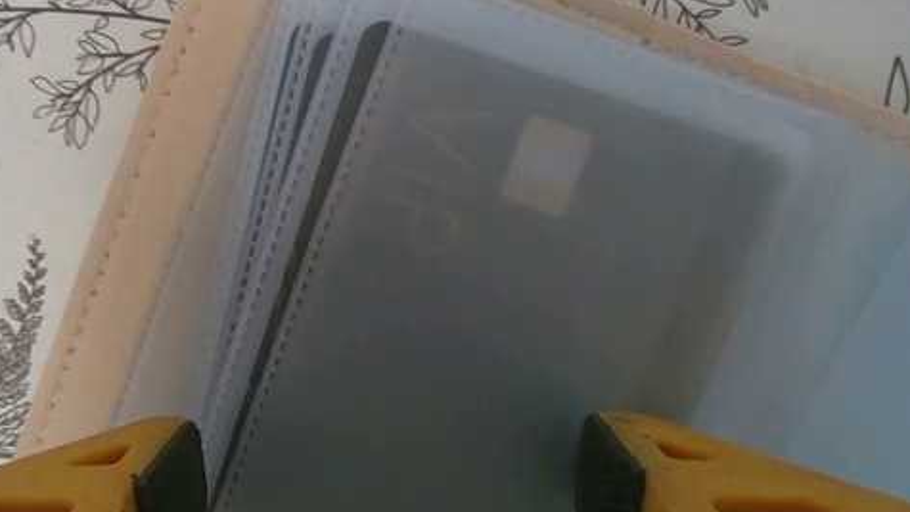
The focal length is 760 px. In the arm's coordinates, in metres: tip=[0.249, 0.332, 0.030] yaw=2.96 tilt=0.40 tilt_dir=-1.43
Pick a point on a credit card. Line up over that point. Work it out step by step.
Credit card: pixel (539, 298)
Going straight down, the gripper lands at: (397, 433)
Offset right in the image ≈ 0.018 m
Offset up in the image ≈ 0.019 m
Image right, in the arm's axes = (cos(yaw), sin(yaw)) = (cos(2.96), sin(2.96)) = (-0.984, 0.181)
Image up, in the arm's axes = (-sin(yaw), cos(yaw)) = (-0.181, -0.984)
Move = offset right × image right + offset up × image up = 0.018 × (-0.984, 0.181) + 0.019 × (-0.181, -0.984) = (-0.021, -0.015) m
New position = tip + move = (0.249, 0.332) + (-0.021, -0.015) = (0.228, 0.317) m
Length of the move = √((-0.021)² + (-0.015)²) = 0.026 m
Lined up to begin with (within 0.02 m)? 0.026 ≥ 0.02, so no
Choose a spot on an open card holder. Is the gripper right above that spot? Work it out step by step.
Open card holder: pixel (184, 104)
Going straight down, the gripper lands at: (397, 433)
Offset right in the image ≈ -0.031 m
Offset up in the image ≈ 0.044 m
Image right, in the arm's axes = (cos(yaw), sin(yaw)) = (cos(2.96), sin(2.96)) = (-0.984, 0.181)
Image up, in the arm's axes = (-sin(yaw), cos(yaw)) = (-0.181, -0.984)
Move = offset right × image right + offset up × image up = -0.031 × (-0.984, 0.181) + 0.044 × (-0.181, -0.984) = (0.023, -0.049) m
New position = tip + move = (0.249, 0.332) + (0.023, -0.049) = (0.272, 0.283) m
Length of the move = √(0.023² + (-0.049)²) = 0.054 m
Lined up (within 0.02 m)? 0.054 ≥ 0.02, so no
